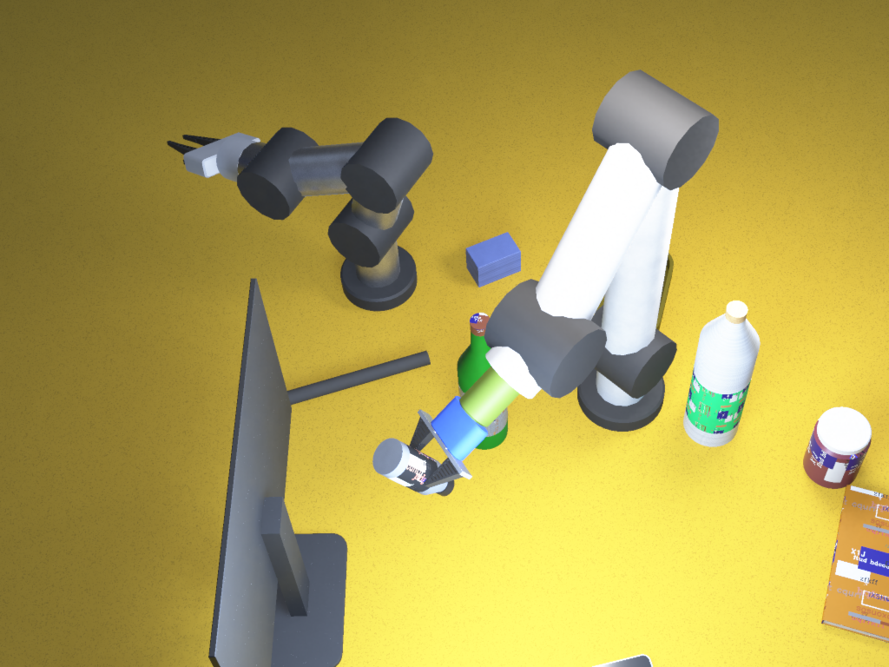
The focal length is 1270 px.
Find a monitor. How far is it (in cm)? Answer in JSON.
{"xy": [270, 534], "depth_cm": 168.1}
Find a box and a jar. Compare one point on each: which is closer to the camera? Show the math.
Box: pixel (493, 260), depth ≈ 221.8 cm
Jar: pixel (837, 447), depth ≈ 190.0 cm
Depths: 190.0 < 221.8
Answer: jar
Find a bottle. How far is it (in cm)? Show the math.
Location: (721, 377)
Edge pixels: (694, 367), (750, 379)
Apparent span = √((750 - 694)² + (379 - 367)²) = 57 px
True span ≈ 8.4 cm
Depth = focal length × true span / apparent span = 1270 × 8.4 / 57 = 187.2 cm
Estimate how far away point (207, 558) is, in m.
1.97
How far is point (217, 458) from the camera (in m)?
2.08
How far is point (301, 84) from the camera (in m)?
2.58
